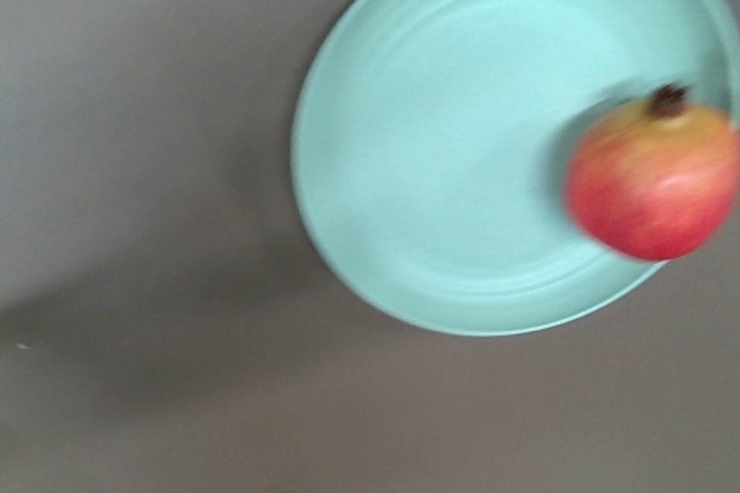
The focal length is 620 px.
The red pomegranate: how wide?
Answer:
74 millimeters
